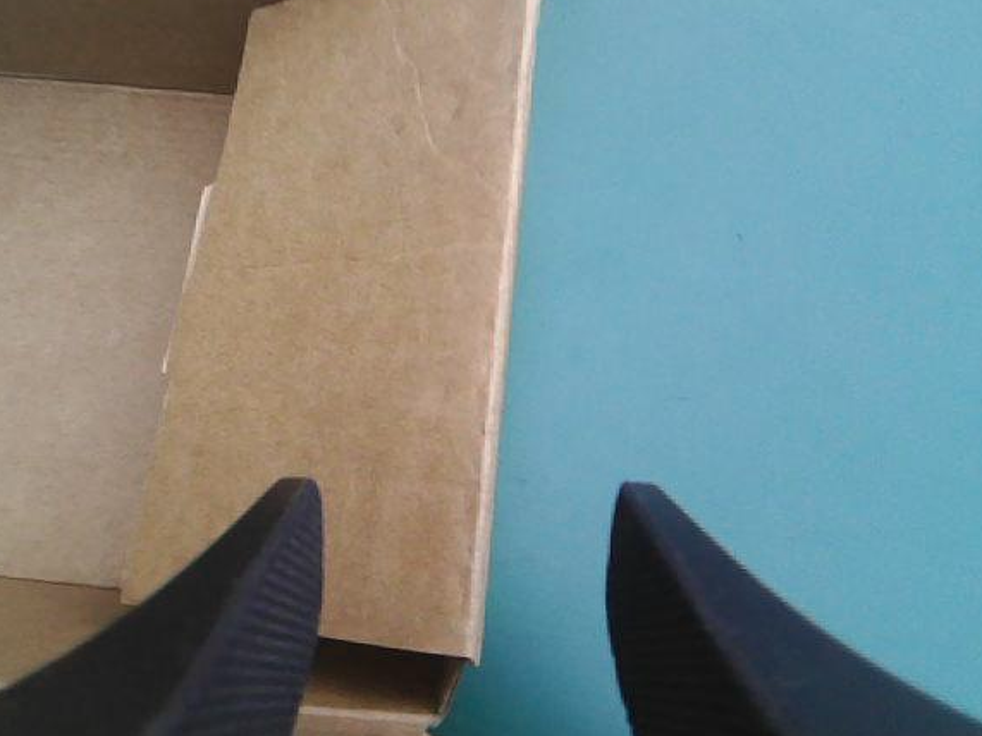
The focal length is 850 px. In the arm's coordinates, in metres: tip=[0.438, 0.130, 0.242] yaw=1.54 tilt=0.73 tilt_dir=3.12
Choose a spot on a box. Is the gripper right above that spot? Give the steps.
Box: at (337, 332)
Going straight down, the gripper lands at: (462, 569)
Offset right in the image ≈ -0.031 m
Offset up in the image ≈ 0.056 m
Image right, in the arm's axes = (cos(yaw), sin(yaw)) = (cos(1.54), sin(1.54)) = (0.031, 1.000)
Image up, in the arm's axes = (-sin(yaw), cos(yaw)) = (-1.000, 0.031)
Move = offset right * image right + offset up * image up = -0.031 * (0.031, 1.000) + 0.056 * (-1.000, 0.031) = (-0.057, -0.029) m
Target = tip + move = (0.438, 0.130) + (-0.057, -0.029) = (0.381, 0.101) m
Distance to move = sqrt((-0.057)^2 + (-0.029)^2) = 0.064 m
Lined up (within 0.02 m)? 0.064 >= 0.02, so no
